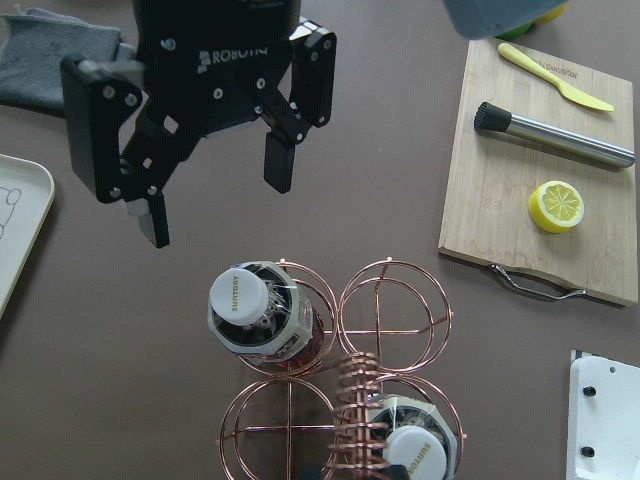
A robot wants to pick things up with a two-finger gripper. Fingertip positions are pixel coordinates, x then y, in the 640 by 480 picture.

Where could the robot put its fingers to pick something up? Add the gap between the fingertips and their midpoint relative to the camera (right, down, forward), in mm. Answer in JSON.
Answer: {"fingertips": [[530, 182], [573, 236]], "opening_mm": 80, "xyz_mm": [276, -40, 556]}

